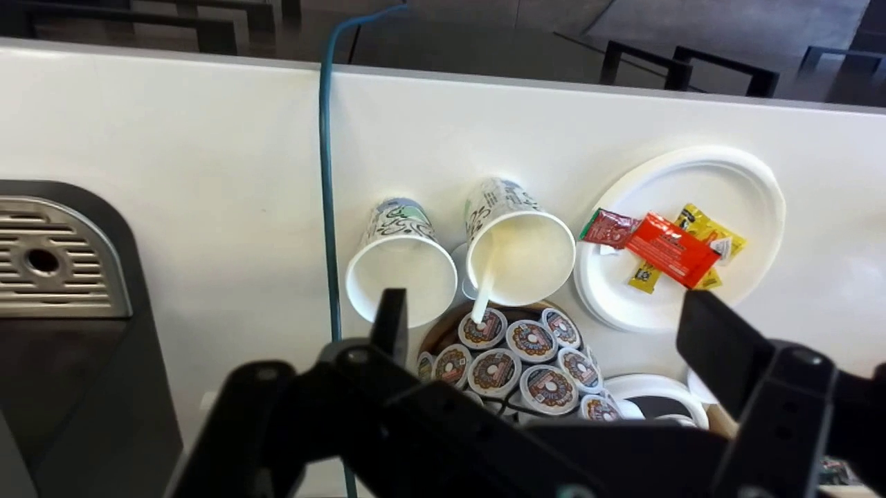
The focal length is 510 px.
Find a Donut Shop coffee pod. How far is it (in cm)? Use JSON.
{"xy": [530, 339], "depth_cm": 47.8}
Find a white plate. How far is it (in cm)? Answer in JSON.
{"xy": [715, 177], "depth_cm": 50.8}
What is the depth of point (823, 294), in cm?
60.9
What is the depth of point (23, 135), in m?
0.420
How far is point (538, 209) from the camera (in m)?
0.404
